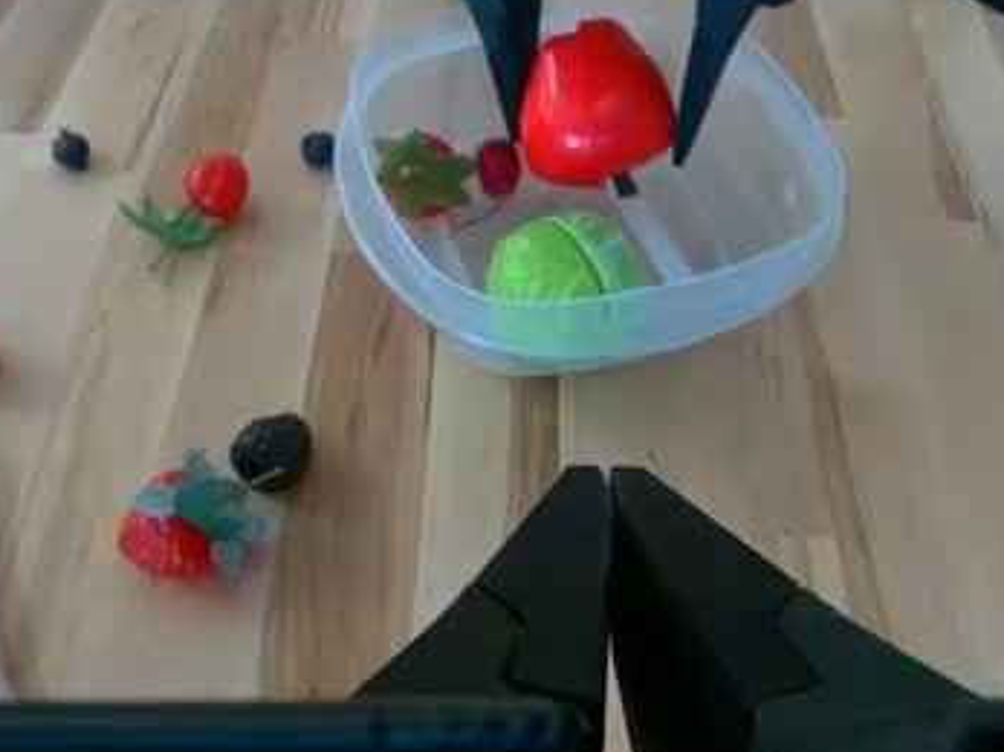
Question: Cutting away the image from the top down, is the green ball gone before the red fruit near (597, 102)?
Answer: No

Question: In a y-up frame laid over the photo, is the y component of the offset vector from the green ball toward the red fruit near (597, 102) positive or negative?
Answer: Positive

